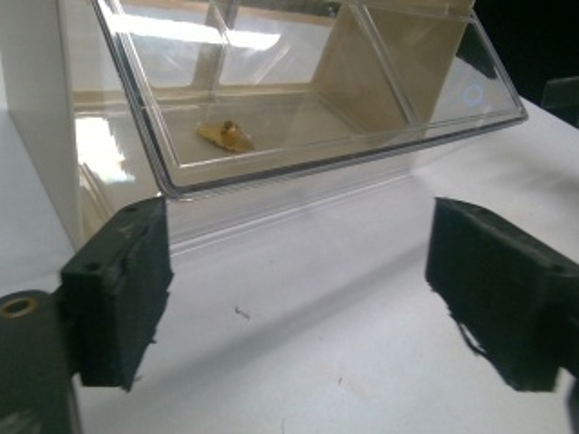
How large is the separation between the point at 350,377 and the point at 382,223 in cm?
11.9

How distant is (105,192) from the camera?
197 millimetres

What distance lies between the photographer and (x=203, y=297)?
17.5 centimetres

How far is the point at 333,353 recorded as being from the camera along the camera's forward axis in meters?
0.179

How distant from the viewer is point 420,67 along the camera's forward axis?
0.997ft

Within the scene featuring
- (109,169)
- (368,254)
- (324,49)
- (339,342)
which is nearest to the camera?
(339,342)

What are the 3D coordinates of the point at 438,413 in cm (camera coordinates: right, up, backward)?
(6.5, -8.6, -17.6)

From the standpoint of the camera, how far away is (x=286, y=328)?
180mm

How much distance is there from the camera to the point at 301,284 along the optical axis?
0.202 meters

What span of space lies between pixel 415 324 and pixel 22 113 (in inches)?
9.02

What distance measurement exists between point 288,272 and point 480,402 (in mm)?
108

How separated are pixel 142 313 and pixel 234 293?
10.9cm

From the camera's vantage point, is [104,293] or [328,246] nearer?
[104,293]

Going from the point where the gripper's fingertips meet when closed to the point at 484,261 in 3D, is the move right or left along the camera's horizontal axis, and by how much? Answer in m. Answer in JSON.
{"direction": "right", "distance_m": 0.040}

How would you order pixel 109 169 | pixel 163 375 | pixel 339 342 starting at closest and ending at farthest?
pixel 163 375 < pixel 339 342 < pixel 109 169

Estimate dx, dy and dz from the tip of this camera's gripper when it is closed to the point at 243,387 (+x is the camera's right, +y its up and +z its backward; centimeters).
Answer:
(-1.9, -6.5, -4.0)

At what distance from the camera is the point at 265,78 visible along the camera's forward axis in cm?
33.4

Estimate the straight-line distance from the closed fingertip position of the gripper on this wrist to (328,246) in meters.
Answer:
0.121

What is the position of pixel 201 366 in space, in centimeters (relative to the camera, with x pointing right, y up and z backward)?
(-3.5, -5.9, -15.2)

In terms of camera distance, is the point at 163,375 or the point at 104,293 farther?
the point at 163,375

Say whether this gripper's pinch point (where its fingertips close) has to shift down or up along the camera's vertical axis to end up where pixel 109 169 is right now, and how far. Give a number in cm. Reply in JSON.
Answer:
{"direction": "up", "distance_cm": 2.9}

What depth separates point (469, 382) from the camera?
0.641 feet

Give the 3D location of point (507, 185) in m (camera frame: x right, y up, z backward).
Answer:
(0.201, 0.029, -0.380)

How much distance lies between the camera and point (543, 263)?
0.073 meters

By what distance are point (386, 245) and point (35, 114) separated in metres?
0.204

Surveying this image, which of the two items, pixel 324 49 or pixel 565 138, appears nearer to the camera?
pixel 324 49

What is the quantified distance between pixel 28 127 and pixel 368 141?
0.165 m
